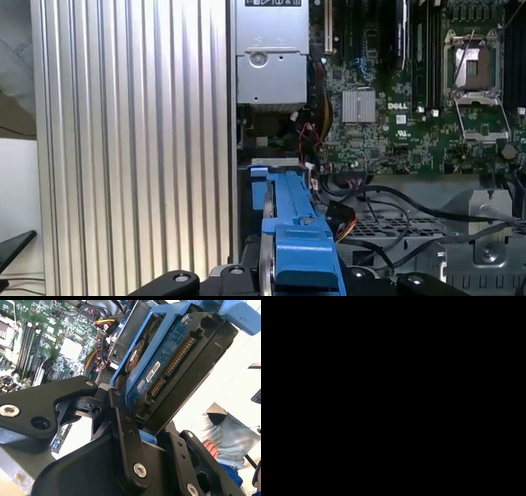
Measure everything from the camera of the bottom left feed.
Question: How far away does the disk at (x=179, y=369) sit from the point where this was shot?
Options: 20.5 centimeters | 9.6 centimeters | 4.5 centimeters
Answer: 9.6 centimeters

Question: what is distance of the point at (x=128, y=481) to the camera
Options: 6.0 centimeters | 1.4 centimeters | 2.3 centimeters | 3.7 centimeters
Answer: 6.0 centimeters

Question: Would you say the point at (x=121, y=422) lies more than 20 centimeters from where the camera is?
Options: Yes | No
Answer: No

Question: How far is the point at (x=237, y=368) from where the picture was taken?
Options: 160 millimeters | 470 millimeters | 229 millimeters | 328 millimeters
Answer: 470 millimeters

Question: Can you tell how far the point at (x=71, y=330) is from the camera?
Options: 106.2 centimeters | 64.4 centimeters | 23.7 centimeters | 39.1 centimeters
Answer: 39.1 centimeters

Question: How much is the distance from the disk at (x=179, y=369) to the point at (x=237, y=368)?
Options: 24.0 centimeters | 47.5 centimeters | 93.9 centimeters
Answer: 47.5 centimeters

